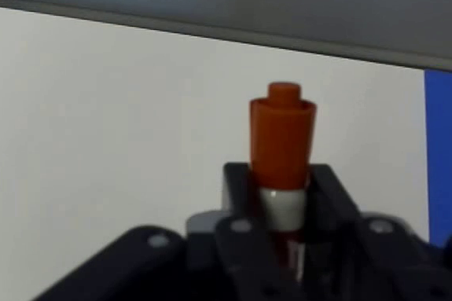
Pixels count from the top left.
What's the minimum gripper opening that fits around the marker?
Roughly 1.5 centimeters
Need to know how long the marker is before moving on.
Roughly 4.3 centimeters
